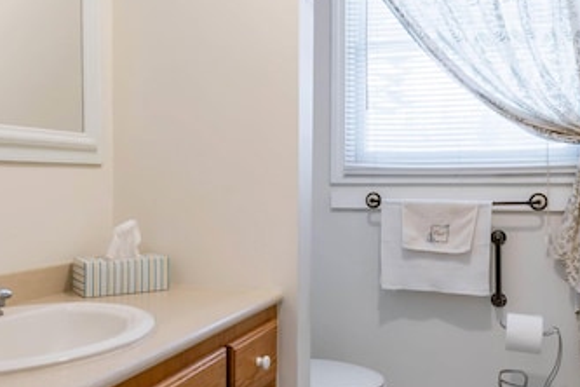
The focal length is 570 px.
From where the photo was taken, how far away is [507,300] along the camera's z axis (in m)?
2.16

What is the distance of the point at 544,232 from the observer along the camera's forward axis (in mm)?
2111

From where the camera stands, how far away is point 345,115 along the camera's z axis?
2.38 metres

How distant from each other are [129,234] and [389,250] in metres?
1.13

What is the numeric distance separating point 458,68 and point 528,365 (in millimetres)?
1155

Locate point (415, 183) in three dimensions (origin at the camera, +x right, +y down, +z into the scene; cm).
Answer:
(51, -4, 228)

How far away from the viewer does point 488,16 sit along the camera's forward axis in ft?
7.01

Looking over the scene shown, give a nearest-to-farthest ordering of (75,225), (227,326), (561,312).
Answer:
(227,326)
(75,225)
(561,312)

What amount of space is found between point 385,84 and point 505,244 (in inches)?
31.3

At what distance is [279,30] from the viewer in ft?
4.82

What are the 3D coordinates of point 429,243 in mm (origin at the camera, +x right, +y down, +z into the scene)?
(537, 189, 2175)

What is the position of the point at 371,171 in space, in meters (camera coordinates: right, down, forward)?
(0.34, -0.09, 2.34)

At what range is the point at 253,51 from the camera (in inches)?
58.7

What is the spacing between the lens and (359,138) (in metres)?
2.37

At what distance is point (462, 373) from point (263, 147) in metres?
1.33

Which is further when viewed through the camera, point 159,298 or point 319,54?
point 319,54

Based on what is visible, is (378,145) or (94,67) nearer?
(94,67)

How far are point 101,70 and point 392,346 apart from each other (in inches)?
60.4

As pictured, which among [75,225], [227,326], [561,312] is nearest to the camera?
[227,326]

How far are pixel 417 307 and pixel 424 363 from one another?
8.7 inches

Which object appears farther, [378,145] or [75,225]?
[378,145]

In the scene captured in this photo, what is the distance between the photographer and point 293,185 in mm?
1460

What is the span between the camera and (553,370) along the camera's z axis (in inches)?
82.8
